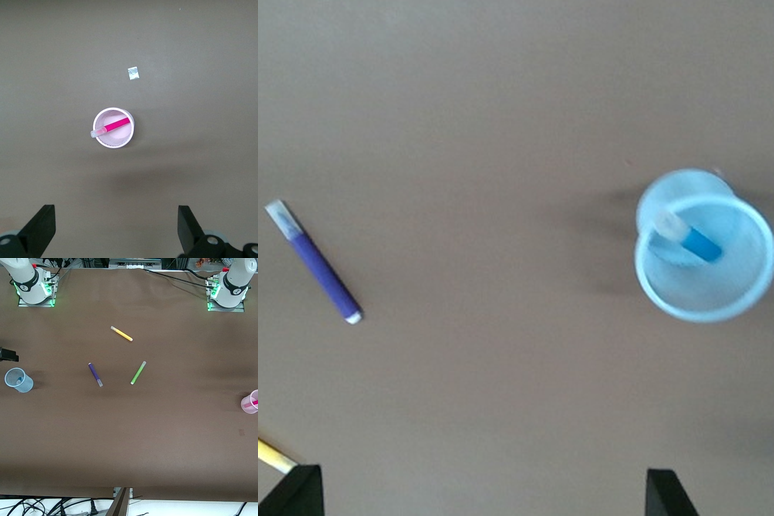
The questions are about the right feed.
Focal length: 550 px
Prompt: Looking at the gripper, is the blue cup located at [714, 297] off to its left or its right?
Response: From what I can see, right.

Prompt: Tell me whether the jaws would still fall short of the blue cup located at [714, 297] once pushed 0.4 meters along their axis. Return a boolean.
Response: False

